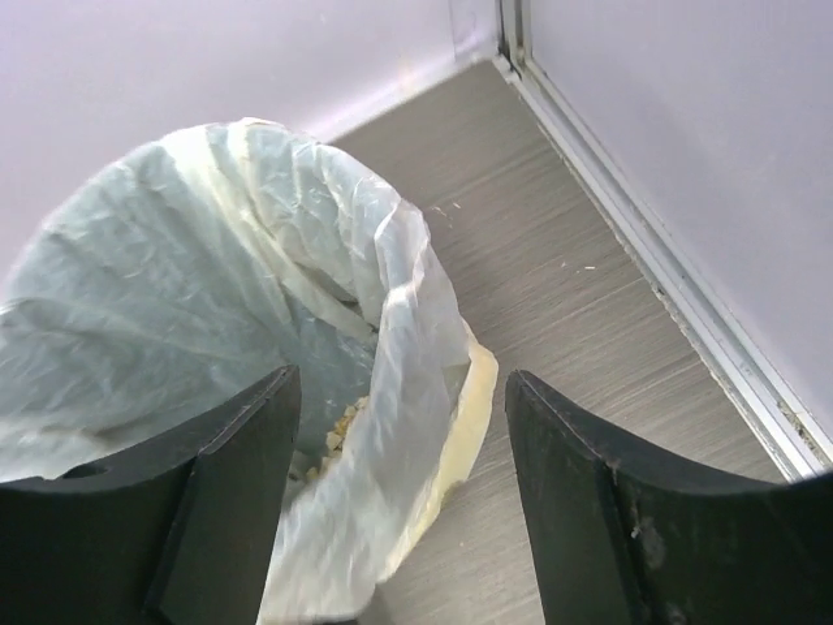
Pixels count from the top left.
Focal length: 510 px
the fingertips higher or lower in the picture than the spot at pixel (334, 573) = higher
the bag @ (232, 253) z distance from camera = 13.9 inches
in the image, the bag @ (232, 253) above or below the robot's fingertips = above
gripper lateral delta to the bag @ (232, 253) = left by 4.7 inches
